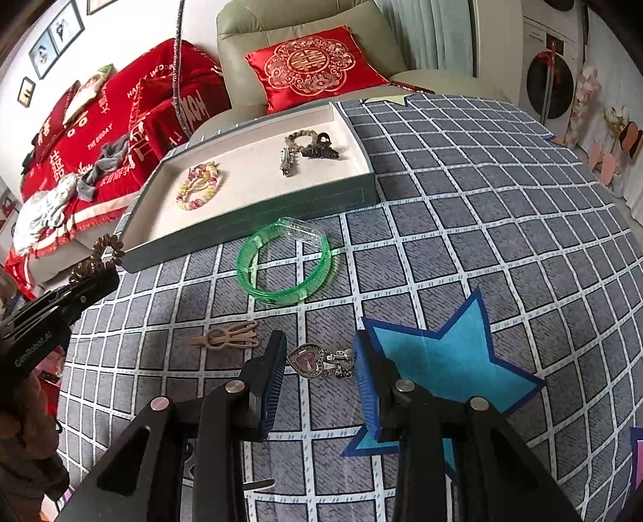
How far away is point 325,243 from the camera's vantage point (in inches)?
7.35

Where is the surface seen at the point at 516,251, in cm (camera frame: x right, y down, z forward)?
(15.9, -1.0, 16.4)

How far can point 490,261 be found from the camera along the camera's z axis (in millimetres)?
164

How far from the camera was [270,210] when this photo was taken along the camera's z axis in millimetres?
208

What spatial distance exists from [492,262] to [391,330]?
9.8 cm

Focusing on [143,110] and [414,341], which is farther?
[143,110]

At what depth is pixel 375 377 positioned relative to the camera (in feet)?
0.255

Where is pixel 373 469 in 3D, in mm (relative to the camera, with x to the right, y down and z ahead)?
(29, 115, 104)

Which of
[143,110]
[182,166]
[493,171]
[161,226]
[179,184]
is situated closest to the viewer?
[493,171]

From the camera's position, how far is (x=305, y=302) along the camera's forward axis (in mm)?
178

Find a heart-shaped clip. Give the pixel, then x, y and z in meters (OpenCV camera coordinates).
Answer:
(321, 362), at (0.000, 0.052, 0.124)

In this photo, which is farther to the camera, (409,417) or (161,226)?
(161,226)

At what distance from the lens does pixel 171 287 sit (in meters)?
0.214

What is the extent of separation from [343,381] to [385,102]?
42.8 cm

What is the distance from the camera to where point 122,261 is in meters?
0.224

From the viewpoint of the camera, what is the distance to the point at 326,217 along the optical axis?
223 mm

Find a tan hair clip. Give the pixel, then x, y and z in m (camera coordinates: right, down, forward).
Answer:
(226,338), at (-0.069, 0.055, 0.168)

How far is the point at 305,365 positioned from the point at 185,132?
2.777 feet

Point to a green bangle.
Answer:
(286, 260)

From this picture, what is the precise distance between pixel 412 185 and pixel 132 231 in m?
0.331

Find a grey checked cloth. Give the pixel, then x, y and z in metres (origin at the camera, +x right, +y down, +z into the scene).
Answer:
(470, 198), at (0.140, -0.060, 0.206)
